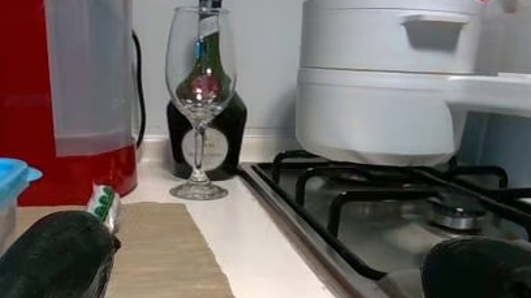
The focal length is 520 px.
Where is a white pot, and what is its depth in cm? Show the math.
Location: (375, 29)
Edges: (304, 20), (479, 29)
Apparent span = √((479 − 304)² + (29 − 20)²) = 175 px
Physical span ≈ 17.2 cm
Distance from the camera = focal length × physical span ÷ apparent span = 520 × 17.2 ÷ 175 = 51.1 cm
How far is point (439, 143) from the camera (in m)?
0.52
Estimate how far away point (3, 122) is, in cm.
47.7
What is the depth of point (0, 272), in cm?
7.2
